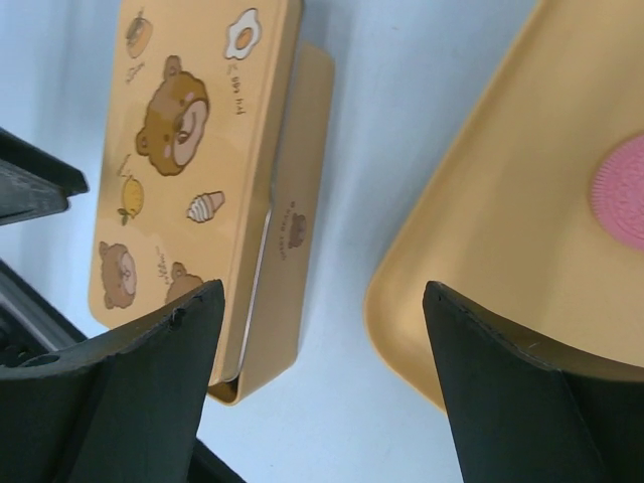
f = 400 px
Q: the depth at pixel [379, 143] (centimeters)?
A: The depth is 19.9 centimeters.
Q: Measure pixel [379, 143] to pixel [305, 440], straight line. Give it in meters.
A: The distance is about 0.184 meters.
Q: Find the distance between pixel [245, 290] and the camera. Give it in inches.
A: 7.2 inches.
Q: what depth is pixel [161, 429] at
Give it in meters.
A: 0.094 meters, roughly.
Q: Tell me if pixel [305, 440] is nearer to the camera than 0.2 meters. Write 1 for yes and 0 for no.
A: 0
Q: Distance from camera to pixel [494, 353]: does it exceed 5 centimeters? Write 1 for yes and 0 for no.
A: 1
